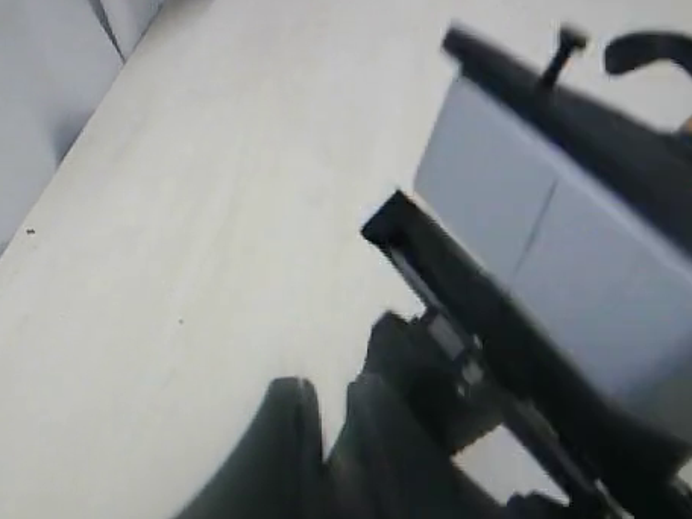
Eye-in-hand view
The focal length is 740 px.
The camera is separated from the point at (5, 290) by 530 millimetres.
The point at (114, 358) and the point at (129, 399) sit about 38 millimetres from each other.
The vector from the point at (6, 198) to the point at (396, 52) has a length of 348 millimetres.
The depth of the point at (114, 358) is 453 millimetres.
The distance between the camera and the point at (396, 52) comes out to 660 millimetres.
